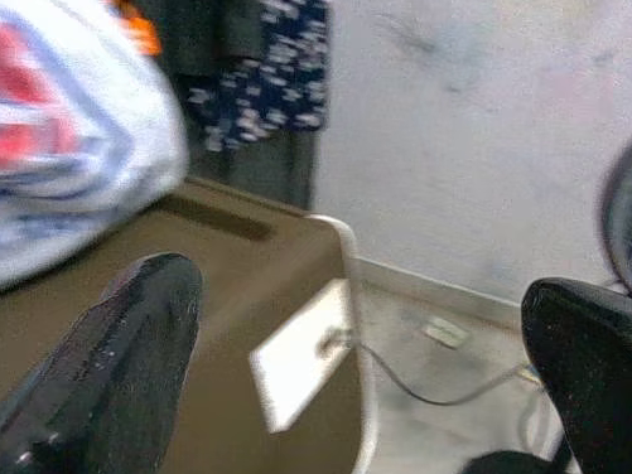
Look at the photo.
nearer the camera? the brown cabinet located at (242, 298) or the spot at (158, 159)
The brown cabinet located at (242, 298).
